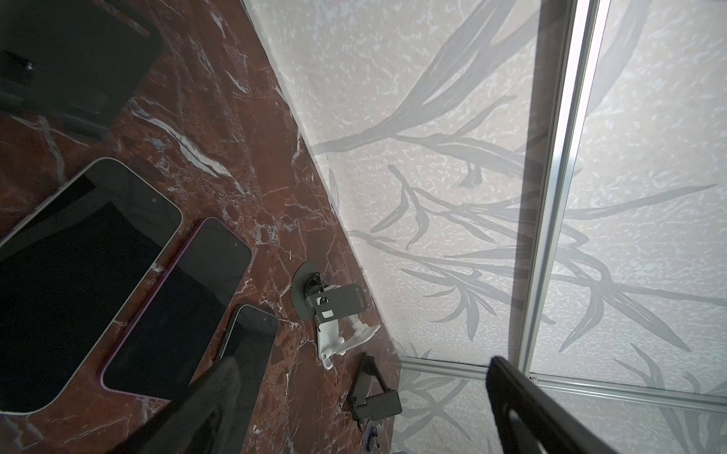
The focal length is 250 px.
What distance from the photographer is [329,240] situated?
49.8 cm

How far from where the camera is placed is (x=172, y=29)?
246mm

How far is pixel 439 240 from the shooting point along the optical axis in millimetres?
568

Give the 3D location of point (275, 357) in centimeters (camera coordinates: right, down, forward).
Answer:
(-11.9, 16.7, 34.7)

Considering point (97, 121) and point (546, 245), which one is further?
point (546, 245)

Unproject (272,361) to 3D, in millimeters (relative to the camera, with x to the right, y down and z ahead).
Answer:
(-121, 170, 343)

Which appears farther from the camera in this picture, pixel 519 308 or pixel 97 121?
pixel 519 308

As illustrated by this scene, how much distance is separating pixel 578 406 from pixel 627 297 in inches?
16.24

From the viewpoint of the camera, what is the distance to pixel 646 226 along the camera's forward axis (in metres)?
0.435

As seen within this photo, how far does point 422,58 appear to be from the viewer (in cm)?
36.0

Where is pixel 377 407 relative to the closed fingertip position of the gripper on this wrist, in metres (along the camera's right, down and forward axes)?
(0.032, 0.300, 0.434)

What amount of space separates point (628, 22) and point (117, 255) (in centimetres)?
55.1

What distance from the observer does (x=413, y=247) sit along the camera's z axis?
60.2 centimetres

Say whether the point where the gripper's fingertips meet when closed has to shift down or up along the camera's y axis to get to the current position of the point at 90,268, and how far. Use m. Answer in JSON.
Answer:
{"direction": "up", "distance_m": 0.024}

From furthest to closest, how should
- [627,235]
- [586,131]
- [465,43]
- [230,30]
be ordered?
[627,235] → [586,131] → [465,43] → [230,30]

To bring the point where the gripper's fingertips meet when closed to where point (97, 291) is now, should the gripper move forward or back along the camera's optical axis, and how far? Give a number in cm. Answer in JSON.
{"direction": "forward", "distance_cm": 8.5}

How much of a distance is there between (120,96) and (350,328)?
1.654 ft

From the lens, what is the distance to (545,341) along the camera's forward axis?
70.3cm

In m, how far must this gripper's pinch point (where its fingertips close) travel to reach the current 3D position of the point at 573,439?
0.061

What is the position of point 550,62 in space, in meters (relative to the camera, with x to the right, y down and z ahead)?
(0.244, -0.198, 0.330)

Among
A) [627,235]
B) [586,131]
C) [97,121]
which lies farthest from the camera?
[627,235]

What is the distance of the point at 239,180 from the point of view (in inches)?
12.21

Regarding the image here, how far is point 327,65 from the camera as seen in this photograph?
1.297 ft

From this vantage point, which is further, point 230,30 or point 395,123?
point 395,123

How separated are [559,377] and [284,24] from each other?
43.28 inches

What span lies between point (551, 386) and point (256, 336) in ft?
3.029

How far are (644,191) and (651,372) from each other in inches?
23.00
